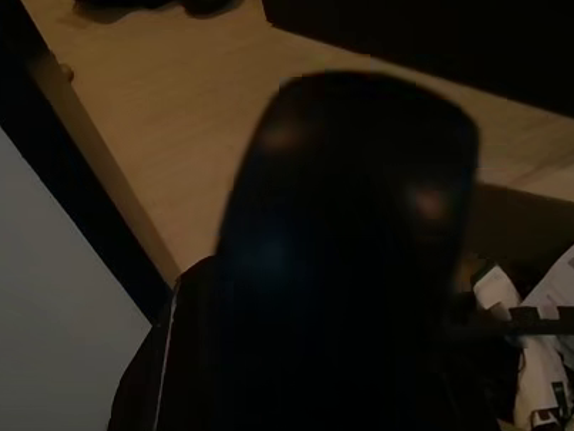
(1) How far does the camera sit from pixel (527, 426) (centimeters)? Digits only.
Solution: 66.2
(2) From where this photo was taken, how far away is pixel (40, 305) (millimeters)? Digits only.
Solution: 462
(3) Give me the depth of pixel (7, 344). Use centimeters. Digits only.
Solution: 47.7
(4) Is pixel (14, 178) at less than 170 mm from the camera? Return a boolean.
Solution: False
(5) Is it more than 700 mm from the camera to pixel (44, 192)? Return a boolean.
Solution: False
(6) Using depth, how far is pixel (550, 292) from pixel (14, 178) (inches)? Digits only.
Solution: 23.7
